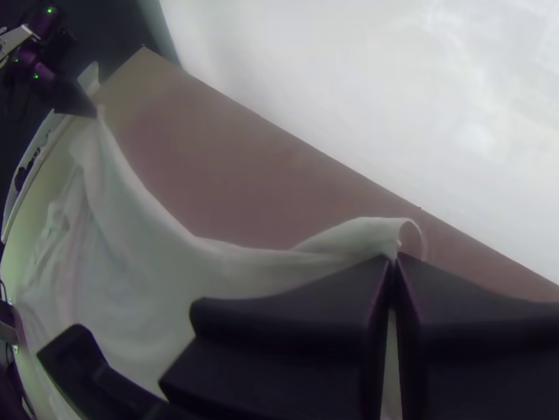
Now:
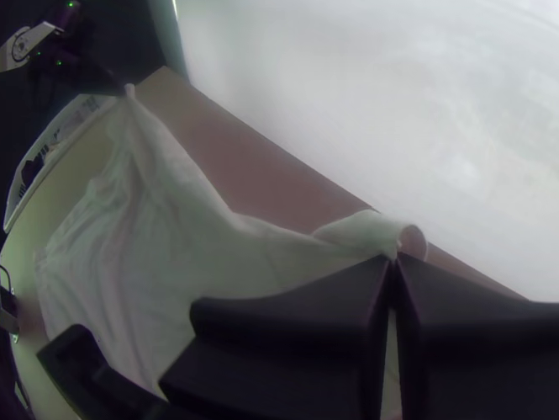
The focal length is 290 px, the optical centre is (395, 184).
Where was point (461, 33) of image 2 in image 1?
out of view
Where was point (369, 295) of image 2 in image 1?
on the gripper
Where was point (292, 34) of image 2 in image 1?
out of view
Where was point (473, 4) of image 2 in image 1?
out of view
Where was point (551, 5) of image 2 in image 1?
out of view
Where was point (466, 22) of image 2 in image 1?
out of view
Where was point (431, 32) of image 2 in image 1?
out of view
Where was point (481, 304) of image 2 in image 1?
on the gripper
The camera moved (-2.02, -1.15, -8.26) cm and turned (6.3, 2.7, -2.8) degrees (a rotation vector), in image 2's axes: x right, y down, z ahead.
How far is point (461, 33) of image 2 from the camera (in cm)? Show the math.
In image 1: out of view, so can't triangulate
Depth ≈ 31.9 cm
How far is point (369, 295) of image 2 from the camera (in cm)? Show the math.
In image 1: it moves with the camera, so can't triangulate
Depth ≈ 6.0 cm
